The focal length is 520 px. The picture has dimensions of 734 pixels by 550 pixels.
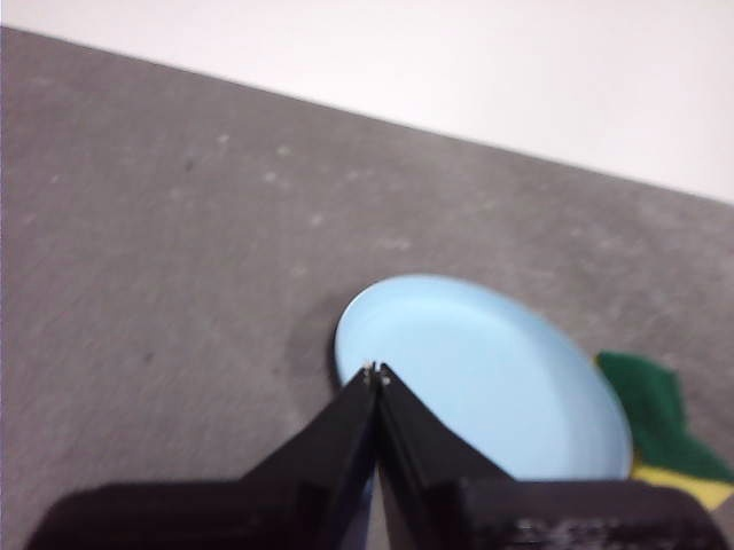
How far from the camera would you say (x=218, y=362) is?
315mm

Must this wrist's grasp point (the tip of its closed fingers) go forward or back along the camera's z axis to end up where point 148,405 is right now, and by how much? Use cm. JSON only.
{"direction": "forward", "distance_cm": 14.4}

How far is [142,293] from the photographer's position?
13.39 inches

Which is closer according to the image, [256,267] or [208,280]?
[208,280]

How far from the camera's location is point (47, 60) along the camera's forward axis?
0.585m

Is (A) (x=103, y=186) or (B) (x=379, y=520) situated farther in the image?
(A) (x=103, y=186)

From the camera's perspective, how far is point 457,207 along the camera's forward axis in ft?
2.030

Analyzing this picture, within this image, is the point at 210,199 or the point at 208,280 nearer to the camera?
the point at 208,280

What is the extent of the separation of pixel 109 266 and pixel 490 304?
28.9 cm

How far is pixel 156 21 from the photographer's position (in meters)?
0.662

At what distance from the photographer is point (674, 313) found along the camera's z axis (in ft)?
1.887

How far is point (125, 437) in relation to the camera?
258 millimetres

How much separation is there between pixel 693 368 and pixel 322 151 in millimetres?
452

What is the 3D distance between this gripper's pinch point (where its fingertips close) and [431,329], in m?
0.273

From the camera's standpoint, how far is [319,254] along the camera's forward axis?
44.4 cm

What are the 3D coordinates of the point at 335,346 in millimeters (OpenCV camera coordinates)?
(-26, 46, 335)

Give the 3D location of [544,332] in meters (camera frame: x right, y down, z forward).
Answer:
(0.138, 0.047, 0.426)

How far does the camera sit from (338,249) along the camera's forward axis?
1.519ft

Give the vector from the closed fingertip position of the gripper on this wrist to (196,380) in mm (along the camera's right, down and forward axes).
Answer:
(-102, 33, 166)

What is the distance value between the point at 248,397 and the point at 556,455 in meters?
0.197

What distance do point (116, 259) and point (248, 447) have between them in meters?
0.172

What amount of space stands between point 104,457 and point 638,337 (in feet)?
1.517

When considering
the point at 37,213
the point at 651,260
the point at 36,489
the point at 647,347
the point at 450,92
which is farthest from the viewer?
the point at 450,92

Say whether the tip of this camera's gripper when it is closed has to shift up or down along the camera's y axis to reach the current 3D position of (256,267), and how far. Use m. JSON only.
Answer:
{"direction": "up", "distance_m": 0.033}

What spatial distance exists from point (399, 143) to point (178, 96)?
29.2 cm

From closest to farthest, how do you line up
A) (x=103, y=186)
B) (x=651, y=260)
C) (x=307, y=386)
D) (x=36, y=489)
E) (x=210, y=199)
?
(x=36, y=489) < (x=307, y=386) < (x=103, y=186) < (x=210, y=199) < (x=651, y=260)

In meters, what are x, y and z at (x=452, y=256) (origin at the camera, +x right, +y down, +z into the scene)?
(0.077, -0.020, 0.519)
